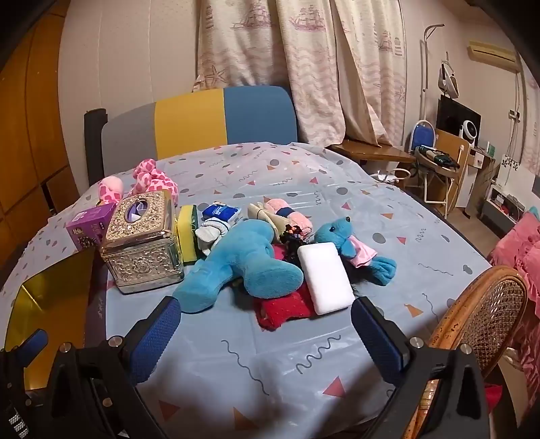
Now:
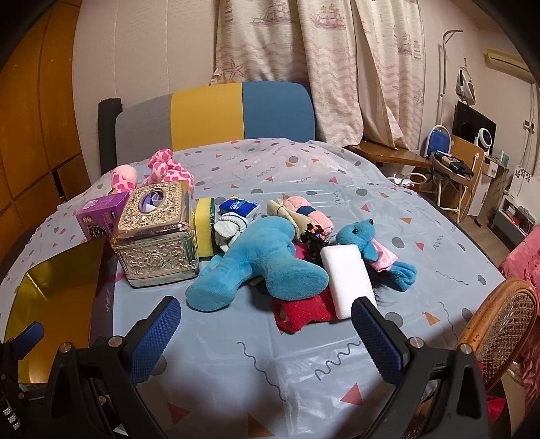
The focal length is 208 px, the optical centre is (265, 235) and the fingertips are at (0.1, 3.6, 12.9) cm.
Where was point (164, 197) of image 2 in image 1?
[148, 206]
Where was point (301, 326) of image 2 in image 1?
[281, 323]
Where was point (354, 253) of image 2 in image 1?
[330, 250]
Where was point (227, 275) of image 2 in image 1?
[208, 278]
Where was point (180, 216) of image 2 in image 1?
[163, 224]
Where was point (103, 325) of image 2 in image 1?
[97, 331]
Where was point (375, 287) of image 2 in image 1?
[354, 283]
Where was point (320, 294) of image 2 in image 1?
[297, 292]
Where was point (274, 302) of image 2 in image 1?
[255, 301]
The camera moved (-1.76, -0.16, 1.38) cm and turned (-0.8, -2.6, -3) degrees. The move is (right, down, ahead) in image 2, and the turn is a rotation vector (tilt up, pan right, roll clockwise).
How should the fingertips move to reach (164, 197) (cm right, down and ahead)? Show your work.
In image 1: (148, 206)
Lens distortion: too large to triangulate
Estimated depth ≈ 29.0 cm
Right of the camera ≈ -15.5 cm
Down from the camera ≈ -5.9 cm
From the fingertips = (right, down, depth) - fingertips = (-15.5, -5.9, 29.0) - (0.1, 3.6, 12.9) = (-15.6, -9.5, 16.1) cm
Would the fingertips close on that exact spot? no
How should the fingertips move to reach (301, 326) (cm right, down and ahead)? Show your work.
In image 1: (281, 323)
Lens distortion: too large to triangulate
Estimated depth ≈ 21.7 cm
Right of the camera ≈ 4.1 cm
Down from the camera ≈ 10.2 cm
From the fingertips = (right, down, depth) - fingertips = (4.1, 10.2, 21.7) - (0.1, 3.6, 12.9) = (4.0, 6.6, 8.8) cm
Would the fingertips close on that exact spot? no
